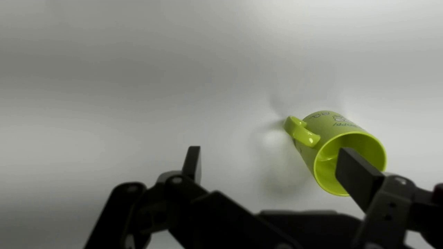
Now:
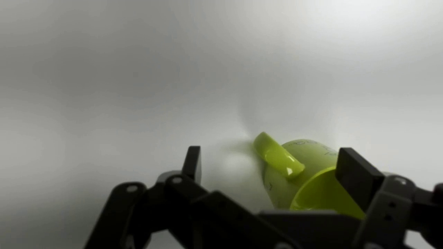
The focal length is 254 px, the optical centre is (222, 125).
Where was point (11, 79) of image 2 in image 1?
[115, 112]
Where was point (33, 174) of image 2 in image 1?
[142, 168]
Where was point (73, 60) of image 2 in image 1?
[151, 91]
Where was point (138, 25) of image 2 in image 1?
[187, 58]
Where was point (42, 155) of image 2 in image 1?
[145, 156]
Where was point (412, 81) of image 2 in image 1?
[397, 49]
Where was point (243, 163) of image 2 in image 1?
[278, 134]
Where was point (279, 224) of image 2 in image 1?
on the gripper
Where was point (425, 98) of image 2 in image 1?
[410, 60]
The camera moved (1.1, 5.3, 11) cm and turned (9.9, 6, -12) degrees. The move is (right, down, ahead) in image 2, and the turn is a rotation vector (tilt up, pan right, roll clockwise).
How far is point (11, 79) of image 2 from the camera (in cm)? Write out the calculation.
Match in image 1: (115, 112)
Lens distortion: small
Without the rotation = (115, 112) rotated by (-9.9, -6, 12) degrees = (83, 130)
Parallax in x = 83 - 11 = 72 px
Pixels from centre = 83 - 222 = -139 px
Depth = (focal length * move right - pixels from centre * move ahead) / parallax = (254 * 1.1 - (-139) * 11) / 72 = (279.4 - (-1529)) / 72 = 1808.4 / 72 = 25.1 cm
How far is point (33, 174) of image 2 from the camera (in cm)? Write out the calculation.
Match in image 1: (142, 168)
Lens distortion: small
Without the rotation = (142, 168) rotated by (-9.9, -6, 12) degrees = (95, 195)
Parallax in x = 95 - 33 = 62 px
Pixels from centre = 95 - 222 = -127 px
Depth = (focal length * move right - pixels from centre * move ahead) / parallax = (254 * 1.1 - (-127) * 11) / 62 = (279.4 - (-1397)) / 62 = 1676.4 / 62 = 27.0 cm
